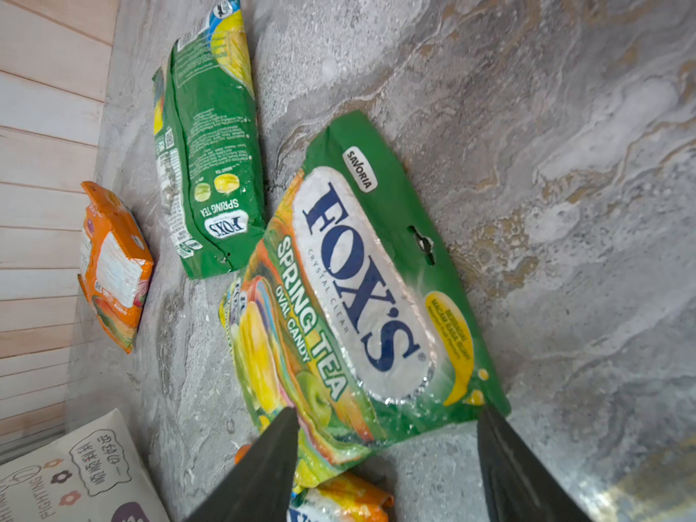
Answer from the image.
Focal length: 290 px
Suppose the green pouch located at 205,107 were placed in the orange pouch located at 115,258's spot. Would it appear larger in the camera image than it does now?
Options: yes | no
no
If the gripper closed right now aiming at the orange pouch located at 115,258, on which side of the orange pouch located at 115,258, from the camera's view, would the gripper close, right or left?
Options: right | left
right
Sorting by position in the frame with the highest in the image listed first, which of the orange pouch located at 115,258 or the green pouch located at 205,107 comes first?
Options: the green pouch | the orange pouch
the green pouch
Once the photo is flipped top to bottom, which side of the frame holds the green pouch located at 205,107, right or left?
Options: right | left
left
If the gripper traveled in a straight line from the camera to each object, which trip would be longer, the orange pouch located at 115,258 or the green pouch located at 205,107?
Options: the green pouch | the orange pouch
the orange pouch
